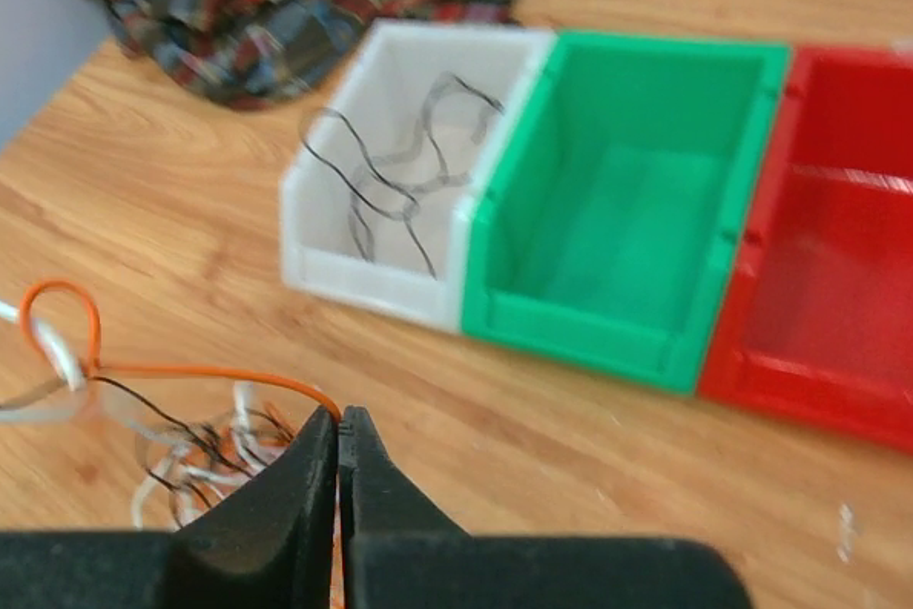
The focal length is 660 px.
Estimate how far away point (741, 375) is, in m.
0.297
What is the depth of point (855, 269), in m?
0.344
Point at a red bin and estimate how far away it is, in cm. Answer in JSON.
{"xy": [870, 338], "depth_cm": 32.6}
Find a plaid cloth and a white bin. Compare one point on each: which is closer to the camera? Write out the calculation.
Plaid cloth: at (247, 34), depth ≈ 56.1 cm
White bin: at (346, 264), depth ≈ 38.9 cm
Compare the depths: 38.9 < 56.1
Answer: white bin
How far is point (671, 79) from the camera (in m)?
0.365
